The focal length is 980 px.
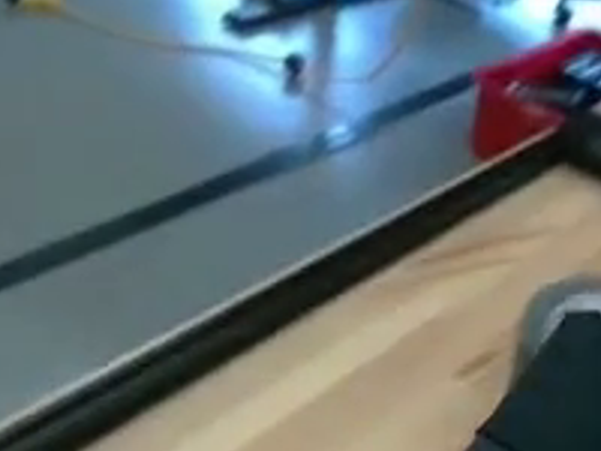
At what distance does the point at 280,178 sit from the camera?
8.197 ft

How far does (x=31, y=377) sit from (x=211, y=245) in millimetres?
512

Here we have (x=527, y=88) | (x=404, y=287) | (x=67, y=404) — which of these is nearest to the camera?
(x=67, y=404)

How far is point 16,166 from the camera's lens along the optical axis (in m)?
2.484

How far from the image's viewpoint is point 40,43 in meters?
3.054

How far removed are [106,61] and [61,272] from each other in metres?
1.021

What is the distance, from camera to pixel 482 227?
0.724 meters

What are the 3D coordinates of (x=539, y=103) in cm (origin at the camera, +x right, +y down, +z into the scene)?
(63.7, -32.6, 253.3)

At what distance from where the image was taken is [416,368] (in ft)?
1.935

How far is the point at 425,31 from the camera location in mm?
3383

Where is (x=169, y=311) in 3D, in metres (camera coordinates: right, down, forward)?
(-0.244, 0.169, 2.045)

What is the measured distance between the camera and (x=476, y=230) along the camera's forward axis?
2.360 feet

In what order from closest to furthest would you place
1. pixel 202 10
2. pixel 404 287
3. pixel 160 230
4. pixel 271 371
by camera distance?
pixel 271 371 → pixel 404 287 → pixel 160 230 → pixel 202 10

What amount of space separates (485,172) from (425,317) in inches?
6.60

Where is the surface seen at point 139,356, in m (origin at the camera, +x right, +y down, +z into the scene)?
(-0.083, 0.071, 0.569)

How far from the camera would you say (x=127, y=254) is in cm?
220.7

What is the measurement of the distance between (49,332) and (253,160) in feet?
2.565

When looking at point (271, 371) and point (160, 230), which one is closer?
point (271, 371)

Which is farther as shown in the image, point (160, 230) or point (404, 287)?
point (160, 230)

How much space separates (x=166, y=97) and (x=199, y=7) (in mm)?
673

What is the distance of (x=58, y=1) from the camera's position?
332.7 cm

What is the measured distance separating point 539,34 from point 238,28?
3.489ft

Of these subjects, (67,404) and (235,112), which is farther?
(235,112)
